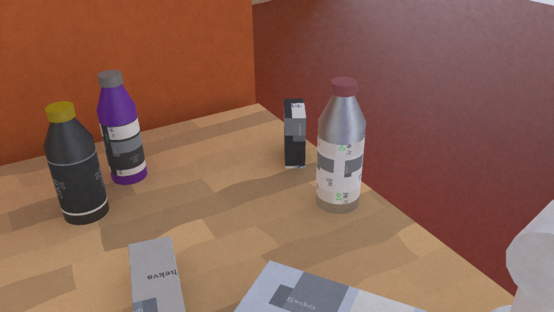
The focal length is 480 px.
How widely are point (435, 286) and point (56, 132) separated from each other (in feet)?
1.469

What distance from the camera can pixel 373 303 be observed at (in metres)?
0.439

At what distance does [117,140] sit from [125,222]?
11.2 cm

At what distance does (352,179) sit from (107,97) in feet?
1.074

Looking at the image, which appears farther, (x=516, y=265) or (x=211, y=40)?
(x=211, y=40)

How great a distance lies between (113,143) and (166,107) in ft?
0.743

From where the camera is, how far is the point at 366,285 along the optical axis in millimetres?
507

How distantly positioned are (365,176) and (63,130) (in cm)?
162.0

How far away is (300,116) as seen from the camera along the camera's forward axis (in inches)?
26.40

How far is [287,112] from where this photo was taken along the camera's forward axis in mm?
681

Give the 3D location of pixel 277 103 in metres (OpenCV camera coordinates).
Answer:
(0.002, -0.291, 2.695)

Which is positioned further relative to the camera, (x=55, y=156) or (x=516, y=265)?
(x=55, y=156)

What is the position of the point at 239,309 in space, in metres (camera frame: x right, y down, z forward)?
(-0.034, 0.138, 0.435)

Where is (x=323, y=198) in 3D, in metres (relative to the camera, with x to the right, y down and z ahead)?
(0.058, 0.054, 0.612)

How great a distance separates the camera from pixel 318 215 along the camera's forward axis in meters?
0.611

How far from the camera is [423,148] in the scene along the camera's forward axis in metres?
2.243

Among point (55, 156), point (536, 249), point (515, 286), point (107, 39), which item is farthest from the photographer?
point (515, 286)

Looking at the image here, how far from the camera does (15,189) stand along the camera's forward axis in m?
0.672

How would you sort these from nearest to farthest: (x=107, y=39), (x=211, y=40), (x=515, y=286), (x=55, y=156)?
1. (x=55, y=156)
2. (x=107, y=39)
3. (x=211, y=40)
4. (x=515, y=286)

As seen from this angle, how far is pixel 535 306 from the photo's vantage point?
1.201 feet

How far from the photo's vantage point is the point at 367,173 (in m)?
2.062

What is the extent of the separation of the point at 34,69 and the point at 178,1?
0.800 ft

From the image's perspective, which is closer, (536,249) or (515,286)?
(536,249)
